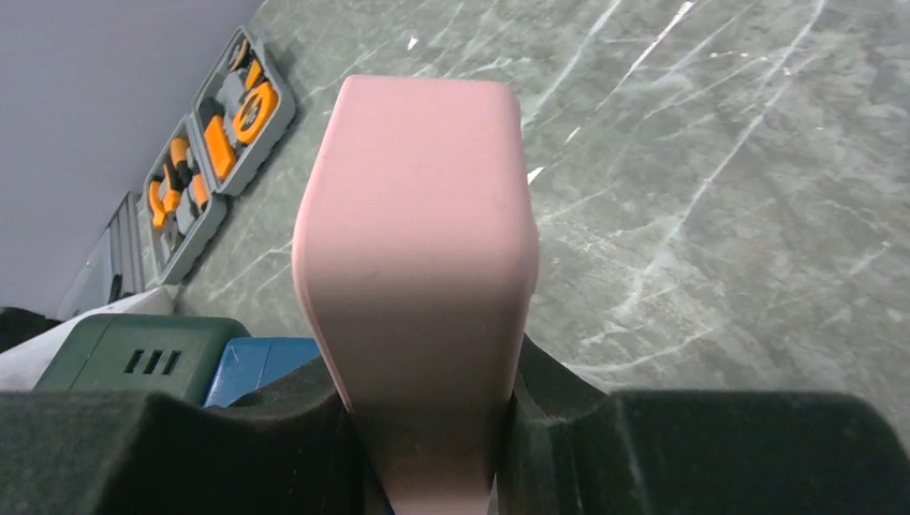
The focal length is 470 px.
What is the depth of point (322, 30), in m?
0.464
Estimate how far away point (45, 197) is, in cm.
64.3
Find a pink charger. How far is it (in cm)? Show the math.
Location: (415, 252)
Edge pixels: (298, 291), (528, 301)
Apparent span = √((528 − 298)² + (301 − 291)²) = 230 px
Actual span ≈ 2.9 cm
Depth = focal length × actual span / apparent span = 470 × 2.9 / 230 = 5.9 cm
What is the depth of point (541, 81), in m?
0.280
